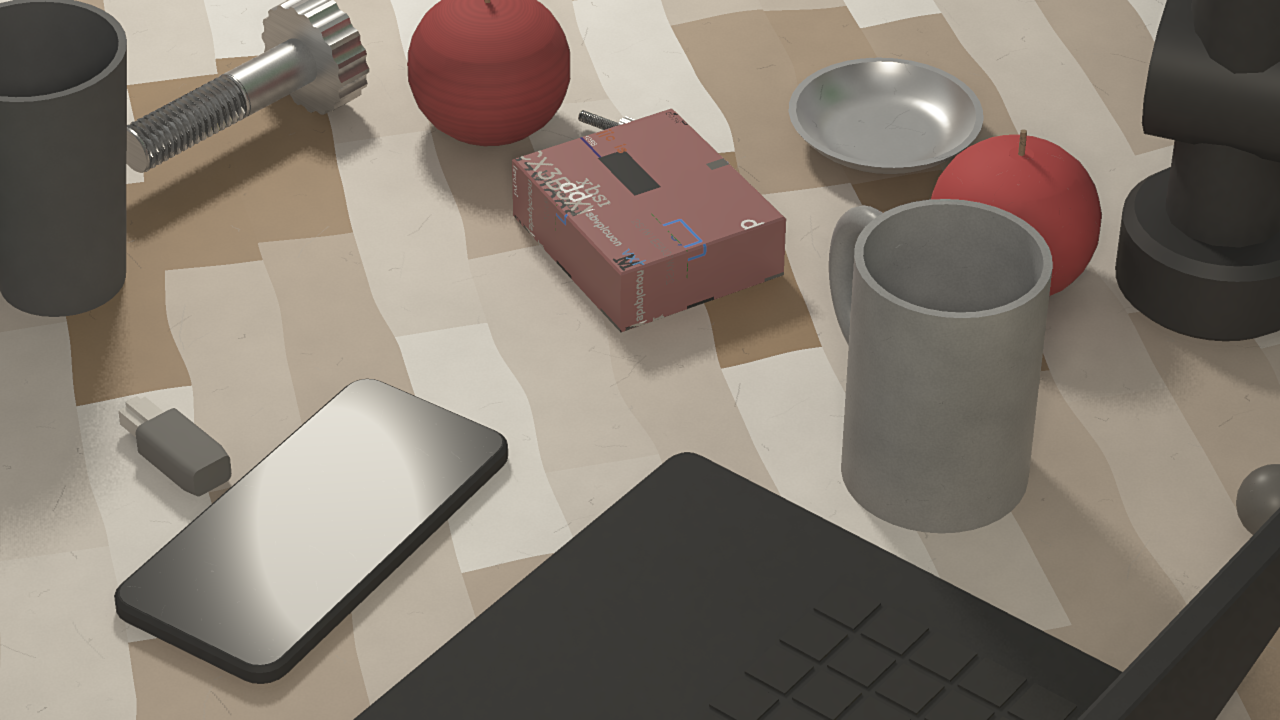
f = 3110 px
Distance, the cup at (62, 156) to the phone at (311, 530) (centimeters)? Roughly is fine. Digits only.
17
At what distance from the camera does the bowl at (885, 114) appear (centimeters)? Roughly is fine. Digits only.
127
Of the point at (894, 74) and the mug at (935, 368), is the latter farther from the camera? Write 1 for yes and 0 for no.
0
From the camera, how far is the cup at (62, 156) (centimeters)? Roughly is fine. Digits only.
111
